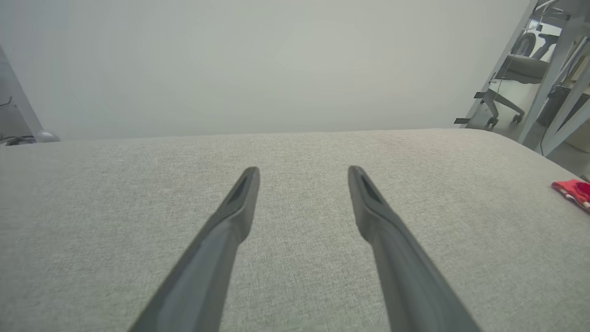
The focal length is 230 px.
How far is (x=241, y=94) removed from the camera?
1.734 ft

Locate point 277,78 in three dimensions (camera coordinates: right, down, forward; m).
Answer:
(-0.038, -0.186, 0.524)

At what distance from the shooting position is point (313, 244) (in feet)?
0.633

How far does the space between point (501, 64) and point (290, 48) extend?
64.0 cm

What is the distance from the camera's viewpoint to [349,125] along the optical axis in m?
0.650

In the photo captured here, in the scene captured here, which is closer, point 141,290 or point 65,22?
point 141,290

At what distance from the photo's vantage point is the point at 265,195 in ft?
0.770

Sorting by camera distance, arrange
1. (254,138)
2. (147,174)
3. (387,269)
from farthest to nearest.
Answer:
(254,138)
(147,174)
(387,269)

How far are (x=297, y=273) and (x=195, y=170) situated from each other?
0.160 meters

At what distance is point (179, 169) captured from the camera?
0.255m

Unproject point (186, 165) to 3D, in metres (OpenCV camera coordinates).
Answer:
(-0.125, 0.009, 0.261)

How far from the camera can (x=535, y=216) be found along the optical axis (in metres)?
0.260

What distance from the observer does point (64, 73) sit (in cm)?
42.6

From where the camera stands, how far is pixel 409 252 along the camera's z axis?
0.065 m

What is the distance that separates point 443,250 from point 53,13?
68.0 cm

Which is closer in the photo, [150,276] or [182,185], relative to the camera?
[150,276]

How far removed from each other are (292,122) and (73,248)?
1.635 ft

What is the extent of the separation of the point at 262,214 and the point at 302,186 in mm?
59

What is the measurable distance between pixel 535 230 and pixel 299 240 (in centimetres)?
27.6

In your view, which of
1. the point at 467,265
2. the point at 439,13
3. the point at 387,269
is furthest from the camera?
the point at 439,13

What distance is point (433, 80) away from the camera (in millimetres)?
622

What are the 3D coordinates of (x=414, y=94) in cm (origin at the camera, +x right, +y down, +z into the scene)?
(34.6, -18.2, 63.7)

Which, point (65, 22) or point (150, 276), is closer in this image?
point (150, 276)
